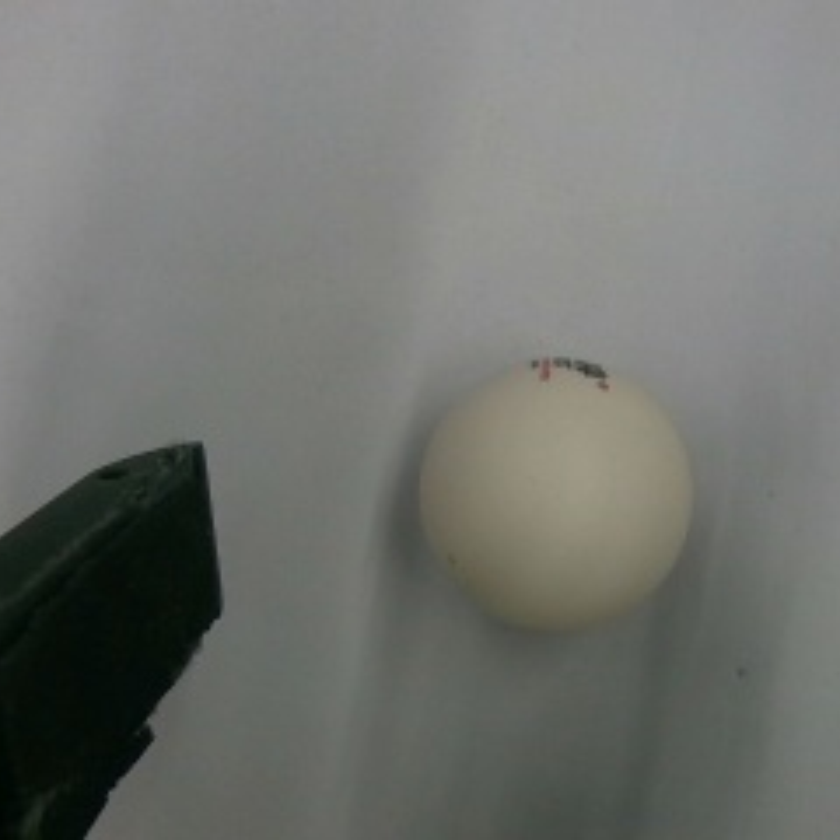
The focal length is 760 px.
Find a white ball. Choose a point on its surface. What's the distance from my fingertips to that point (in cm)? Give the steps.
Where the fingertips would meet: at (582, 470), depth ~ 11.4 cm
White ball: at (558, 481), depth ~ 10.0 cm
Ahead = object depth - fingertip depth = 10.0 - 11.4 = -1.4 cm
Right of the fingertips ~ -0.4 cm
Down from the fingertips ~ 0.1 cm
Total distance = sqrt(ahead**2 + right**2 + down**2) = sqrt((-1.4)**2 + (-0.4)**2 + 0.1**2) = 1.5 cm
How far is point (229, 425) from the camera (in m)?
0.143
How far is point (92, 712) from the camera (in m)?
0.066
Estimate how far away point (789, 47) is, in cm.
14.2
